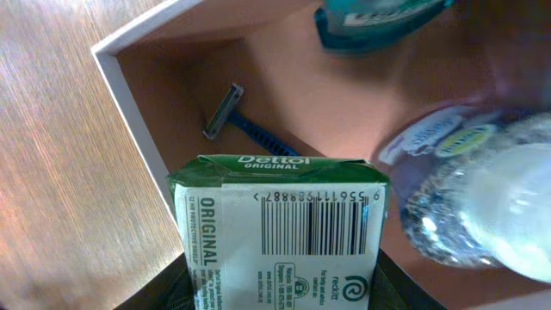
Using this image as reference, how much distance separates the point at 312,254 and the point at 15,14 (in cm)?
31.1

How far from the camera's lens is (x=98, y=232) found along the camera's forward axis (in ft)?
0.862

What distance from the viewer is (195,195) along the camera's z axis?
6.5cm

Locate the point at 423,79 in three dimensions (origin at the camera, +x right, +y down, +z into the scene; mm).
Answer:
(105, -52, 195)

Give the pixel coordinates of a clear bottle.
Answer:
[482, 197]

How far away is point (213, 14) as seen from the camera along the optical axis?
0.146 m

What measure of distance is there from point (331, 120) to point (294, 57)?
5.4 centimetres

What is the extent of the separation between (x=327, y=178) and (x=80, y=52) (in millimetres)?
254

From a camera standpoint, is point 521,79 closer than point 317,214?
No

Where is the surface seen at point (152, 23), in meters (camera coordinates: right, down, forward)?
(-0.056, -0.061, 0.130)

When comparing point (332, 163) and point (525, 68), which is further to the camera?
point (525, 68)

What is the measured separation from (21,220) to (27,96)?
12.5 centimetres

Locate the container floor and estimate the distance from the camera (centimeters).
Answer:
[172,103], 18.0 centimeters

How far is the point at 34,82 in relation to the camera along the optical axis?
241 millimetres

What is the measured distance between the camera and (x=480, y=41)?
185mm

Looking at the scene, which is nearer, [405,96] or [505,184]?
[505,184]

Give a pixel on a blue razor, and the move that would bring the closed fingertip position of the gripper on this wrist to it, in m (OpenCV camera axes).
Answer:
(237, 121), offset (-0.027, -0.060, 0.120)

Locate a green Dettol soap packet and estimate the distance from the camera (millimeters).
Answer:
[280, 232], 67 millimeters

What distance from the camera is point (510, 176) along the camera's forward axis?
8.5 centimetres

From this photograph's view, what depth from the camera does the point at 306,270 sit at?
7.0 centimetres

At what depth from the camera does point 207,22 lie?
0.500 feet
